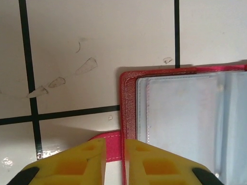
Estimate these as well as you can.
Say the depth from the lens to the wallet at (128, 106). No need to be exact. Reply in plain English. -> About 0.13 metres from the camera.
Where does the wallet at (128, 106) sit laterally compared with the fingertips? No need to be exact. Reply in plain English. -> It's 0.01 metres to the right.
